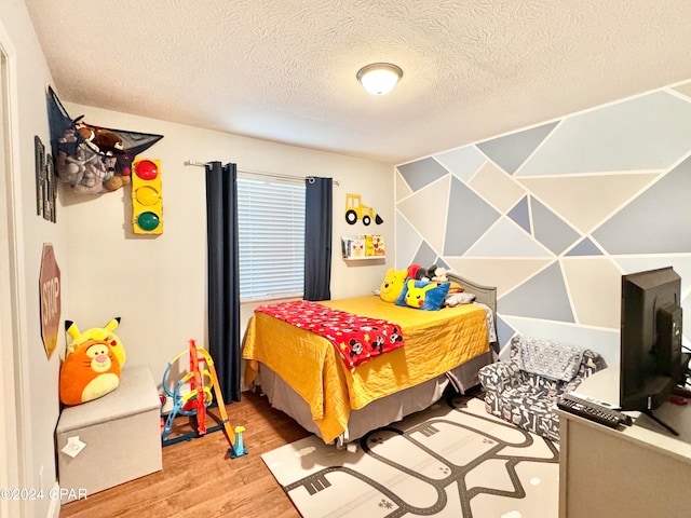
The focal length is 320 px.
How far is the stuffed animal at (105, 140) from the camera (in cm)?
220.1
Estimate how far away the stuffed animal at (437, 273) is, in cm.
342.5
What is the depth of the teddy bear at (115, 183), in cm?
230.9
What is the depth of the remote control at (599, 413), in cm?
122.6
